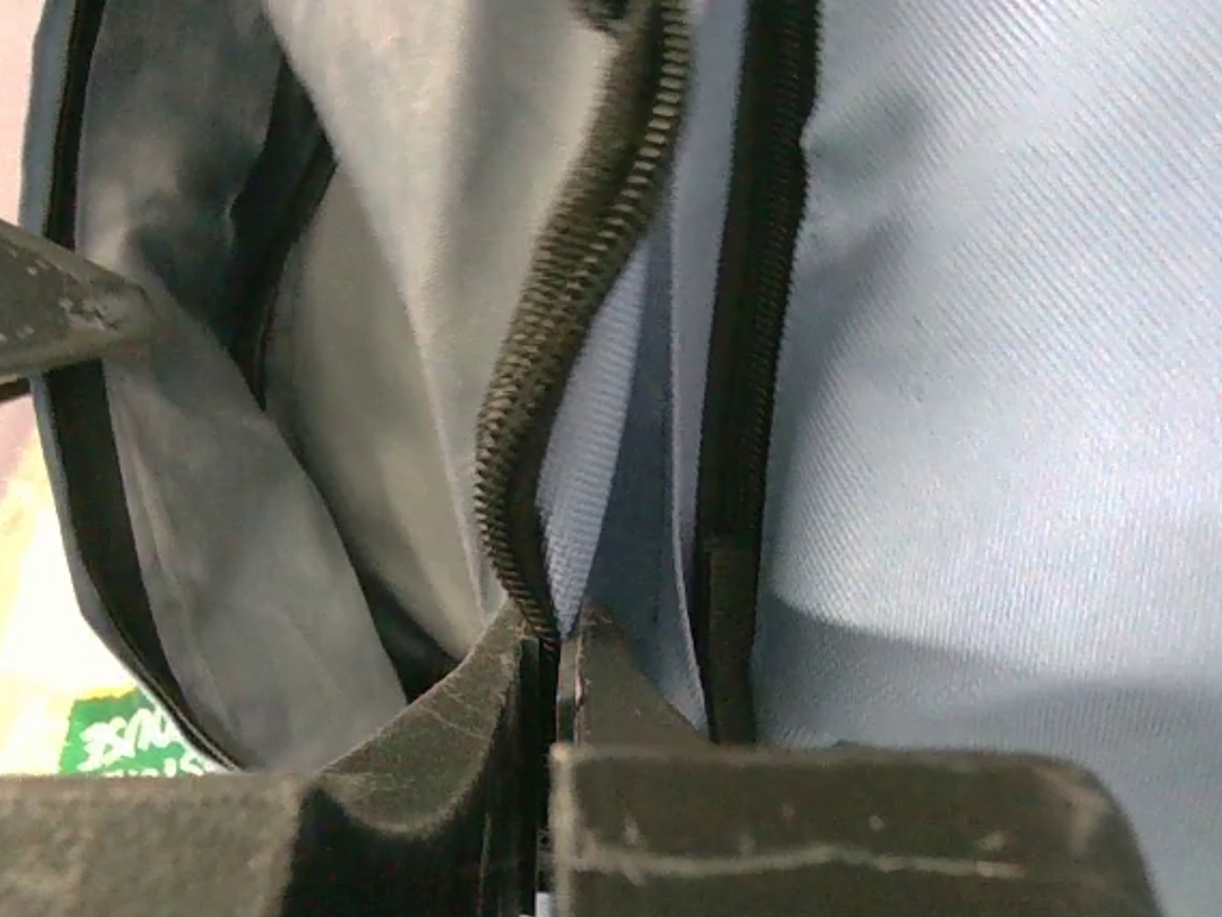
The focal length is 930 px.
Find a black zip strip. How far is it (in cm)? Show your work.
Location: (776, 91)
Endpoints: (707, 365), (776, 372)
Apparent size = √((776 - 707)² + (372 - 365)²) = 69 px
Actual size ≈ 1.1 cm
Depth = focal length × actual size / apparent size = 930 × 1.1 / 69 = 14.8 cm
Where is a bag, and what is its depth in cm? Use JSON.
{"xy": [870, 398], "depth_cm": 14.4}
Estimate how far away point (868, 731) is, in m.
0.16
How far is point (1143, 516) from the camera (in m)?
0.12
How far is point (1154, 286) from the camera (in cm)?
11.6
